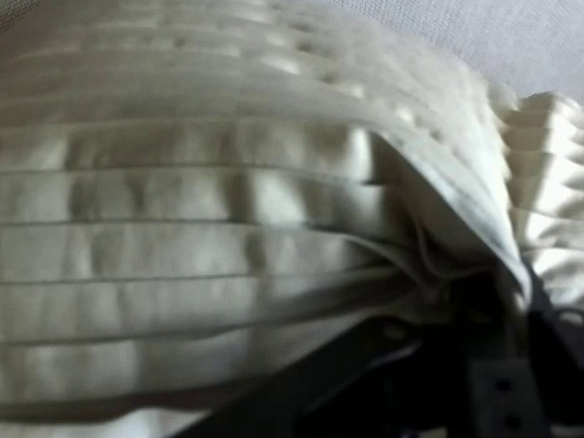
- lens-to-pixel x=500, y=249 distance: 13.1 centimeters
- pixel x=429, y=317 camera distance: 14.2 centimeters
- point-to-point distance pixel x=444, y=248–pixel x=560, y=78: 28.7 centimeters
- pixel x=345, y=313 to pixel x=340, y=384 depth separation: 4.0 centimeters
